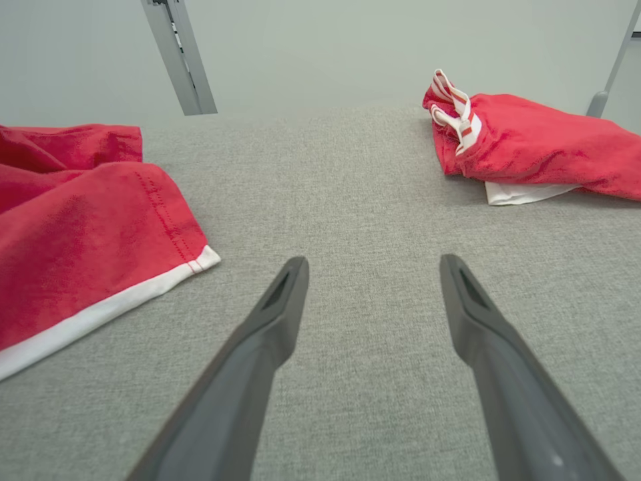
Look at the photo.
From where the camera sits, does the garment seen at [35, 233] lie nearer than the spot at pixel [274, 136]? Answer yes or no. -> yes
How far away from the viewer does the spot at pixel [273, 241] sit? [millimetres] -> I'd estimate 223 mm.
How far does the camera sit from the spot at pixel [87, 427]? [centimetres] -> 15.8 cm from the camera.
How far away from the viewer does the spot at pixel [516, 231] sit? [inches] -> About 8.2 in from the camera.
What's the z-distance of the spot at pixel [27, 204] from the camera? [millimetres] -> Depth: 186 mm.
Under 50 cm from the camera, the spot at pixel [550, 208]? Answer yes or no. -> yes
